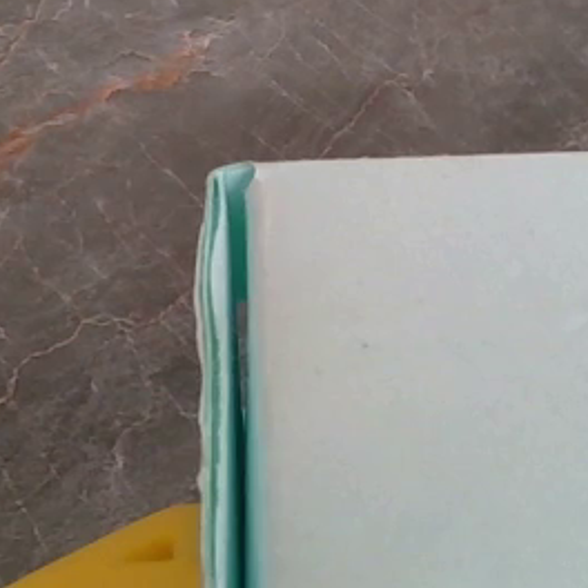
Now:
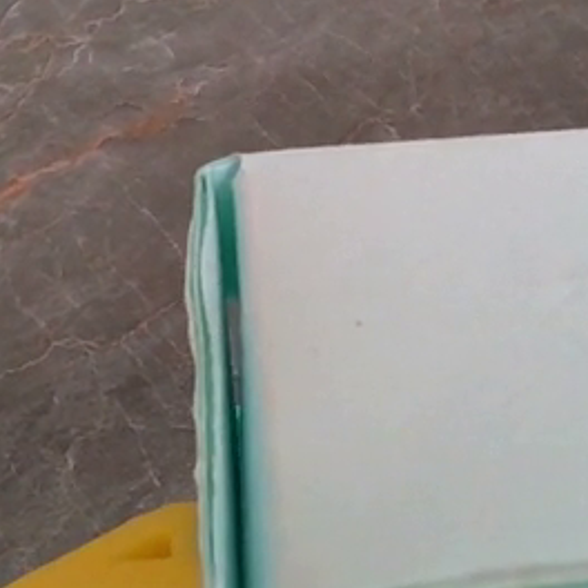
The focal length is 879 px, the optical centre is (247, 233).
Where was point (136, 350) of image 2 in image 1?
[178, 328]
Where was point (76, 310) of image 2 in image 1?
[105, 283]
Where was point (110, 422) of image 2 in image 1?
[158, 410]
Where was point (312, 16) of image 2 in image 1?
out of view
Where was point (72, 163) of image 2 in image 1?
[80, 116]
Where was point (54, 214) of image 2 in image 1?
[66, 173]
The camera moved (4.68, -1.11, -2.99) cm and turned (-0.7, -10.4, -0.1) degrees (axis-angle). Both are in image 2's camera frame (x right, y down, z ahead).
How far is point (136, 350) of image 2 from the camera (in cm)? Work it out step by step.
Match in image 1: (178, 328)
Lens distortion: small
Corrected for the turn = (178, 328) rotated by (0.7, 10.4, 0.1) degrees = (338, 317)
Disparity in x = 338 - 136 = 202 px
Pixels from centre = 338 - 247 = 91 px
Depth = (focal length * move right - pixels from centre * move ahead) / disparity = (879 * 4.68 - 91 * (-2.99)) / 202 = (4113.72 - (-272.09)) / 202 = 4385.81 / 202 = 21.7 cm
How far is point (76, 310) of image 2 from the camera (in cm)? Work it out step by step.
Match in image 1: (105, 283)
Lens distortion: small
Corrected for the turn = (105, 283) rotated by (0.7, 10.4, 0.1) degrees = (266, 272)
Disparity in x = 266 - 76 = 190 px
Pixels from centre = 266 - 247 = 19 px
Depth = (focal length * move right - pixels from centre * move ahead) / disparity = (879 * 4.68 - 19 * (-2.99)) / 190 = (4113.72 - (-56.81)) / 190 = 4170.53 / 190 = 22.0 cm
